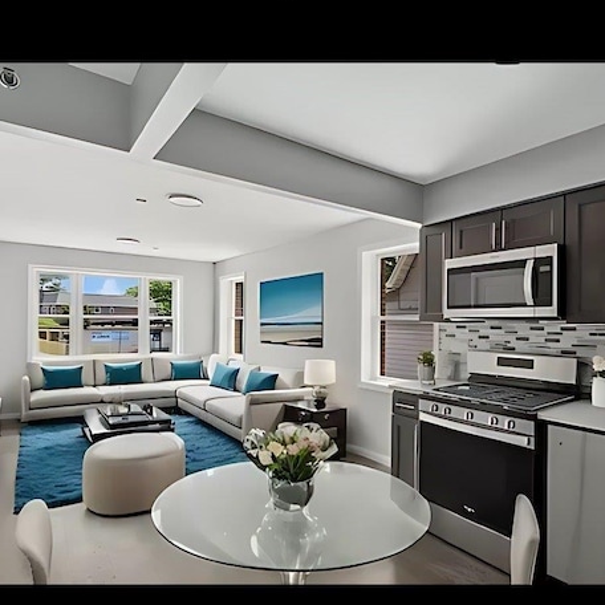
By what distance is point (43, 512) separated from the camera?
49.7 inches

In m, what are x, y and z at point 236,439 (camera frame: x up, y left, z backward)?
(-1.18, 0.56, -4.18)

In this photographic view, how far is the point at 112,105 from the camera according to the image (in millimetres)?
1528

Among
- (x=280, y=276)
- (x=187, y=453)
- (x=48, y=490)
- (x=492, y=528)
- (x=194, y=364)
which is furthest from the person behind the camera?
(x=194, y=364)

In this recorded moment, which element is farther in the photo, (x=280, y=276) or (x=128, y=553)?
(x=280, y=276)

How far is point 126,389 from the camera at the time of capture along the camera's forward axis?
17.6ft

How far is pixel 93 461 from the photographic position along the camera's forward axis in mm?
2276

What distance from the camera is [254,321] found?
19.0 feet

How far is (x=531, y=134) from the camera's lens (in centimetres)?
148

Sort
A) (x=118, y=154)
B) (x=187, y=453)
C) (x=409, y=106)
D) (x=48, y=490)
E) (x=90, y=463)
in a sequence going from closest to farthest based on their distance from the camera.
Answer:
(x=409, y=106), (x=118, y=154), (x=90, y=463), (x=48, y=490), (x=187, y=453)

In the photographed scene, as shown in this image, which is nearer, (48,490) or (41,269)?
(48,490)

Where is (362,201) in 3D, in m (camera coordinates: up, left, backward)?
(0.45, -0.27, -2.06)

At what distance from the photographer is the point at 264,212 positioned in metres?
3.72

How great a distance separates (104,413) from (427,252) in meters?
3.33

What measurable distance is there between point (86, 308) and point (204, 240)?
86.0 inches

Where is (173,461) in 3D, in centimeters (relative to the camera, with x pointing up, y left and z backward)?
(-75, 61, -231)

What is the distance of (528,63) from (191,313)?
629 cm

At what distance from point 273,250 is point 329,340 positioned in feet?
4.99

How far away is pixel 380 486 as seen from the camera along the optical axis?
167cm

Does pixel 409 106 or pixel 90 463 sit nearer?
pixel 409 106

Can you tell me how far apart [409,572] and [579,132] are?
1485 millimetres

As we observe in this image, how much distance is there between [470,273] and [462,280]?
0.20ft

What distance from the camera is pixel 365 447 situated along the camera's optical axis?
3.85m
